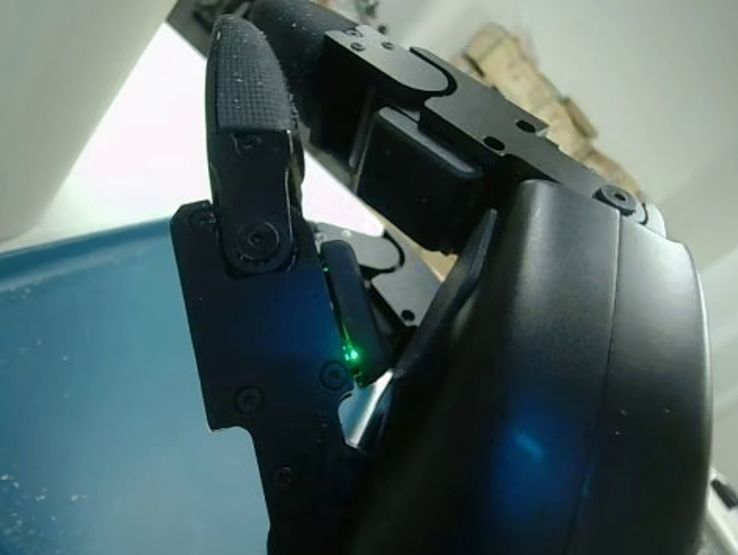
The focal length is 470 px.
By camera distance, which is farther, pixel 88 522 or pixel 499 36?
pixel 499 36

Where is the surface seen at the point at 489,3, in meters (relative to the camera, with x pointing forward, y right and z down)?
(2.949, 0.748, -1.693)

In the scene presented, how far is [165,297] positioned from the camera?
0.840 ft

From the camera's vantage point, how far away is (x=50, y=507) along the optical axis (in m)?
0.155

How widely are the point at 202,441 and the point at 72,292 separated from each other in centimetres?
9.1

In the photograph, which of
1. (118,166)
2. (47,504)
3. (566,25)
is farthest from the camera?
(566,25)

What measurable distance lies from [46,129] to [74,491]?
12.8 centimetres

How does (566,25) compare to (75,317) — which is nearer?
(75,317)

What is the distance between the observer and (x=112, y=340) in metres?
0.214

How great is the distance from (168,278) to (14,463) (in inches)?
5.03

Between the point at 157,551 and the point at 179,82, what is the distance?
43.7cm

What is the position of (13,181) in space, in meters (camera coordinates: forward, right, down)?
(0.177, -0.133, -0.036)

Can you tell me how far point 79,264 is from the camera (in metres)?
0.230

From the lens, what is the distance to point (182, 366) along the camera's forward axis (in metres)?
0.235

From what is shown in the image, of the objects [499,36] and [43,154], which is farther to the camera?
[499,36]

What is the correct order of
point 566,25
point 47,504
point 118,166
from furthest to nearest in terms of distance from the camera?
point 566,25 > point 118,166 > point 47,504

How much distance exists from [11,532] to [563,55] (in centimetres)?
350.4

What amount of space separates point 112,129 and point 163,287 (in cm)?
14.6

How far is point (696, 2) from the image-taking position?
9.312 ft

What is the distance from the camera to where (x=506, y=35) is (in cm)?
296.0

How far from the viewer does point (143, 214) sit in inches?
11.53

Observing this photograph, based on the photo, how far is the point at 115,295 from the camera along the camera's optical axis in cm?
23.3

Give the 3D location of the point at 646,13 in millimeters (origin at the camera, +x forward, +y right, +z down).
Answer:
(2888, 1699, -1616)
